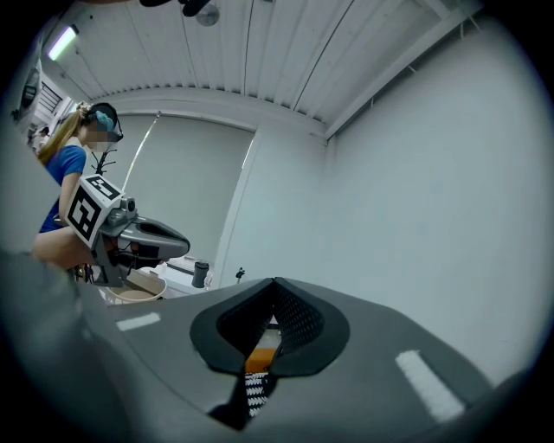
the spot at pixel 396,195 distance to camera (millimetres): 699
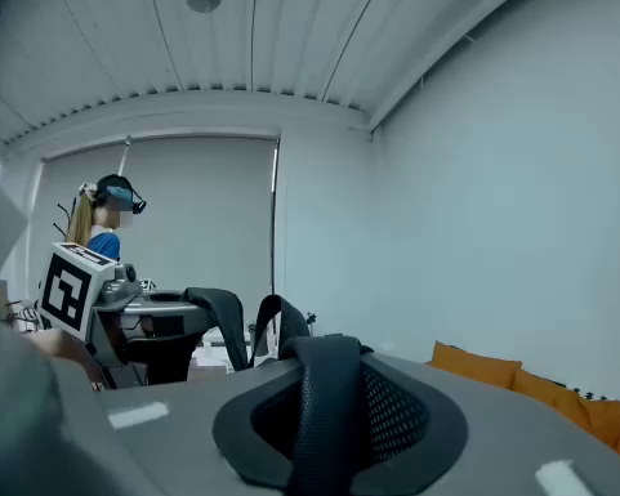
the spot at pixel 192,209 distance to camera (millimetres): 1932
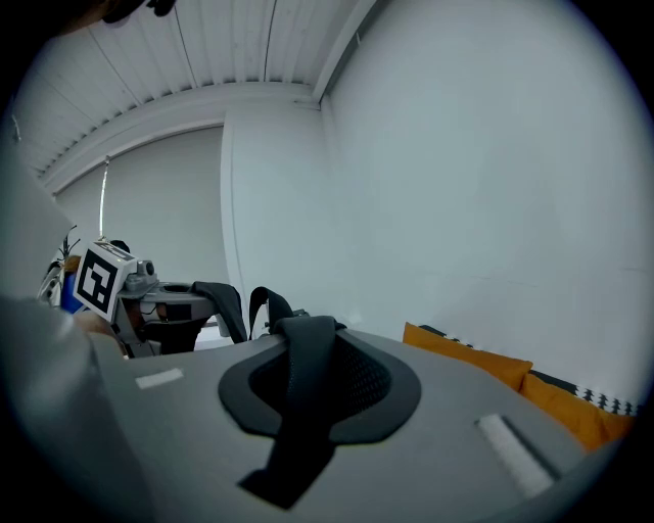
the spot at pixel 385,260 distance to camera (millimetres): 992
